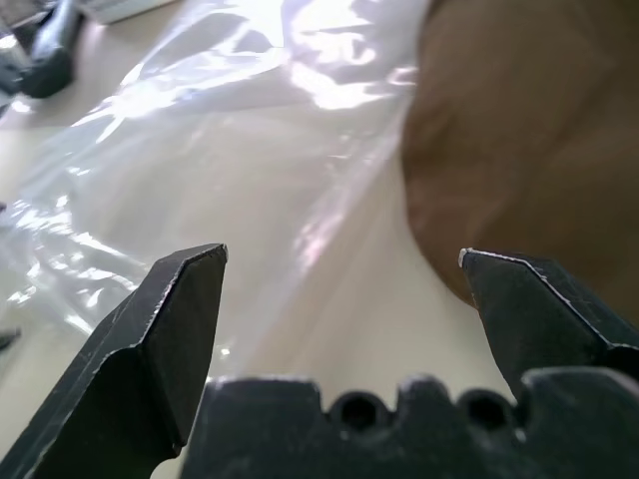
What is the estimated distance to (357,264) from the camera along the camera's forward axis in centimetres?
18.8

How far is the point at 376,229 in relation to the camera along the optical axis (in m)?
0.190

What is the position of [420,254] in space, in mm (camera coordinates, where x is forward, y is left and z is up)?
(181, -49, -7)

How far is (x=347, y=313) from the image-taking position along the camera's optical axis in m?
0.183

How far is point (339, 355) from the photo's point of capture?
0.579ft

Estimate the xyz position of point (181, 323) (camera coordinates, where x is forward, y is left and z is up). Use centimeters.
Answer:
(6.9, 2.3, -1.5)

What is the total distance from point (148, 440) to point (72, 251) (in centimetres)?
24.5

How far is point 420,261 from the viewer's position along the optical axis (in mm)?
178

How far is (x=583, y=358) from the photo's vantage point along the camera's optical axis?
0.201ft

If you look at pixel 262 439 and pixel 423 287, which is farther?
pixel 423 287

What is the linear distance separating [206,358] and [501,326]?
0.062 metres

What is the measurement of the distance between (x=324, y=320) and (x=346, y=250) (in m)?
0.035

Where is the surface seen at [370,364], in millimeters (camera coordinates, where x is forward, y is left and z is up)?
(170, -24, -54)

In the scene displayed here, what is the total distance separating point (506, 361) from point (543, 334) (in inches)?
0.57

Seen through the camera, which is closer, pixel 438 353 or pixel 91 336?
pixel 91 336

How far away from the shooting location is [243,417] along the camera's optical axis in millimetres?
52

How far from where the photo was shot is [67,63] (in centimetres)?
44.4

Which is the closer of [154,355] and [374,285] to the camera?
[154,355]

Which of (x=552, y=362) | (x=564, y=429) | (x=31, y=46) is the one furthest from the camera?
(x=31, y=46)

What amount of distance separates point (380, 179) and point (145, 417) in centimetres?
16.0

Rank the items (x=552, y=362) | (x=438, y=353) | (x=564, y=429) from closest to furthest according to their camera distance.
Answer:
(x=564, y=429) < (x=552, y=362) < (x=438, y=353)

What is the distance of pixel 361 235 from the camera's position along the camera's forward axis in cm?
19.2

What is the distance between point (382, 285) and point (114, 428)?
0.452 feet
